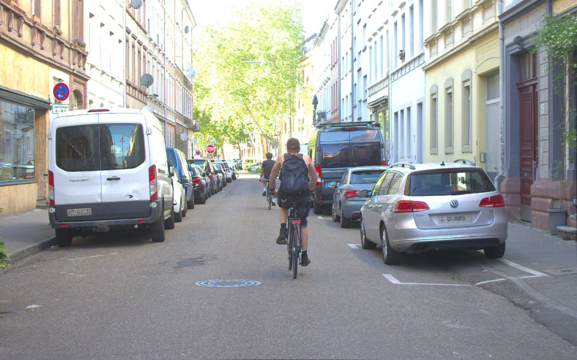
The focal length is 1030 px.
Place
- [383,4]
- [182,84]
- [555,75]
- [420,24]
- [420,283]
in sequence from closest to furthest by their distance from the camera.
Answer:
[420,283]
[555,75]
[420,24]
[383,4]
[182,84]

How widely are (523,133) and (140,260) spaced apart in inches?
415

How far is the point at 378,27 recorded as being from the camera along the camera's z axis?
2037 inches

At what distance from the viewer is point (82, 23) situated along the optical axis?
115 feet

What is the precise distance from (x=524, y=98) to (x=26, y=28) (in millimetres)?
12758

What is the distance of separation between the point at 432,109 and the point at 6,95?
15.5 m

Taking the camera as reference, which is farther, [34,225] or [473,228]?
[34,225]

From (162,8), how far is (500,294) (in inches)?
2038

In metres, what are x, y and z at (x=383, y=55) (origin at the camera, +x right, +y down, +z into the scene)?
(4.63, -5.74, 49.33)

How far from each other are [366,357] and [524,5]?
1576 cm

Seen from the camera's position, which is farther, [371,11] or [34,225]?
[371,11]

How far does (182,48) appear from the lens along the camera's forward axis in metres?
76.0

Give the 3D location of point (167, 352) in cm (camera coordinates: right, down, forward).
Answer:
(-94, 137, 808)

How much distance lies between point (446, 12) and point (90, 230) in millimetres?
17759

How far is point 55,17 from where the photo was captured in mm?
30568

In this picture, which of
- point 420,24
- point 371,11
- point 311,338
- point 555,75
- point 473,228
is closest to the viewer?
point 311,338

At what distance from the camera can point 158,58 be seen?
2339 inches

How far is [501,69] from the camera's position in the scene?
24.6m

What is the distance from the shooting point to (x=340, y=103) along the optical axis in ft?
257

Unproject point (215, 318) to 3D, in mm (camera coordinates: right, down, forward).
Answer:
(-662, 1316, 9594)

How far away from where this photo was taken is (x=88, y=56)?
3584 centimetres

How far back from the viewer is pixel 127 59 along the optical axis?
46.5m

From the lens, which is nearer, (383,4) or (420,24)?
(420,24)
